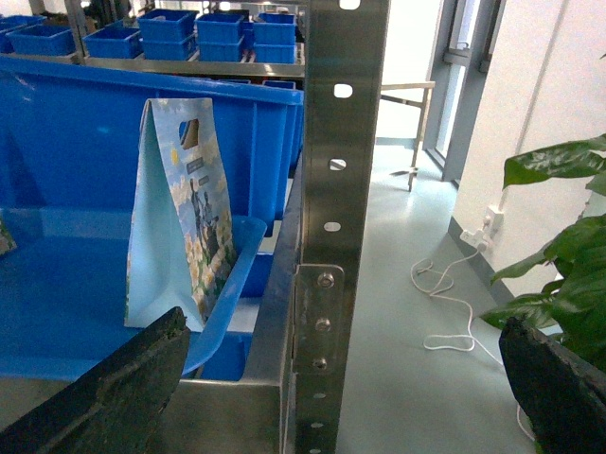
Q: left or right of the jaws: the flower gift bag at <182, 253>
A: Left
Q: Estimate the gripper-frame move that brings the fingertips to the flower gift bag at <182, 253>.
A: Left by 99 mm / down by 70 mm / forward by 140 mm
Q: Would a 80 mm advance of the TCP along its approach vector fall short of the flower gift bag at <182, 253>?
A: Yes
